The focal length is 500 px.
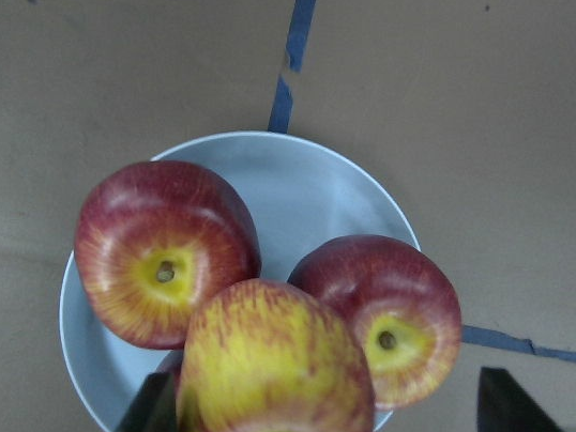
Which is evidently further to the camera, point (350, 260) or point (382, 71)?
point (382, 71)

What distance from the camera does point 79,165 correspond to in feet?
0.810

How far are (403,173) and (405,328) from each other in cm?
9.3

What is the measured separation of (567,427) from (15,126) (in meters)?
0.358

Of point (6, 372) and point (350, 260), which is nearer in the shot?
point (350, 260)

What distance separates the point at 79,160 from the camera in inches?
9.71

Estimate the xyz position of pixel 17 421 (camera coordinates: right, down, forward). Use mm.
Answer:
(-143, 109, 264)

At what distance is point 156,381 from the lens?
13.9 cm

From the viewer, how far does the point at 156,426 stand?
0.415 feet

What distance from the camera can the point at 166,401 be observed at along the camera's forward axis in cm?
13.6

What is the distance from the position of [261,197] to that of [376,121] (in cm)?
7.3

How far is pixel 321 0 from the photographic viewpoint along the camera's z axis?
248 mm

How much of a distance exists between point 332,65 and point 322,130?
0.110 feet

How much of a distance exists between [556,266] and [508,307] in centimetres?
3.7

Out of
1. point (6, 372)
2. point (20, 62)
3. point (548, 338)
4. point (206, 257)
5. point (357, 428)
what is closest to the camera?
point (357, 428)

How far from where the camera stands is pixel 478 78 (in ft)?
0.866

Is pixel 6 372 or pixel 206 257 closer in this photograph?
pixel 206 257

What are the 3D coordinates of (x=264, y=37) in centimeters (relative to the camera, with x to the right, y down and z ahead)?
(-1.2, -9.0, 24.7)

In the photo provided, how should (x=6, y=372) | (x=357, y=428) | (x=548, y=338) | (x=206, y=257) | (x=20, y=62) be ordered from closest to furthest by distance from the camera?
(x=357, y=428) < (x=206, y=257) < (x=20, y=62) < (x=6, y=372) < (x=548, y=338)

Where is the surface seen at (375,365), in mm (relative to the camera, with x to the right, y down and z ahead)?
(36, 62, 208)

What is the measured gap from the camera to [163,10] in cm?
24.0

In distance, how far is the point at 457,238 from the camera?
277mm

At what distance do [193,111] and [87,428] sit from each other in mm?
178
